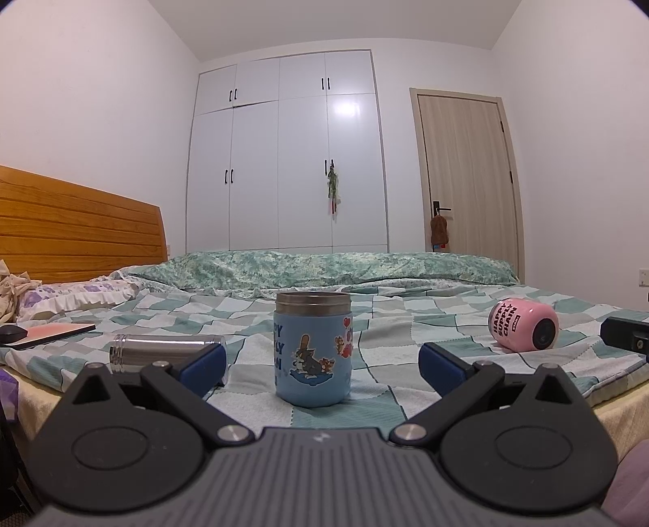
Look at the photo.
1. At which pixel can you see a blue cup, and how far away, in meters?
(312, 348), 0.27 meters
